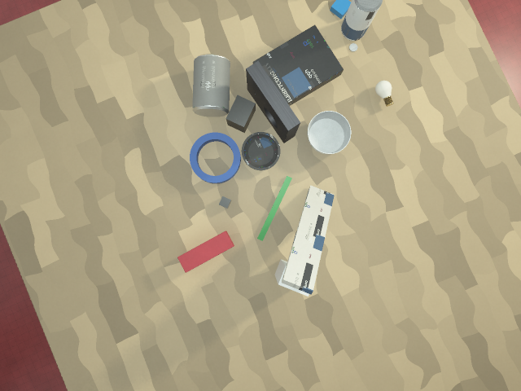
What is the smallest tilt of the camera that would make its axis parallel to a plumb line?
approximately 4 degrees

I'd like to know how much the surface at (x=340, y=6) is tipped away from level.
approximately 1 degree

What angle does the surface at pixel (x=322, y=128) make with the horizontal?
approximately 0 degrees

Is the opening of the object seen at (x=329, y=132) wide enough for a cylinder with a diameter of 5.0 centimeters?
yes

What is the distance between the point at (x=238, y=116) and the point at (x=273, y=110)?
approximately 9.0 centimeters

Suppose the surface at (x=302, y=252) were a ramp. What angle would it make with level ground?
approximately 43 degrees

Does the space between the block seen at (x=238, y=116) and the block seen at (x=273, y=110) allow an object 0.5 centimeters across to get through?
yes

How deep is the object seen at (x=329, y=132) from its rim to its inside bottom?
approximately 3.7 centimeters

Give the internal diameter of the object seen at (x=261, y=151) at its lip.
approximately 7.1 centimeters

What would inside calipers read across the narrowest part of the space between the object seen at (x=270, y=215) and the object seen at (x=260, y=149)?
approximately 3.5 centimeters

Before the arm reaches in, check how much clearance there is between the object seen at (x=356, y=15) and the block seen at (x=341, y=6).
approximately 0.7 centimeters

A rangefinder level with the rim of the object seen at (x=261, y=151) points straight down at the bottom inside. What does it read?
approximately 1.8 centimeters

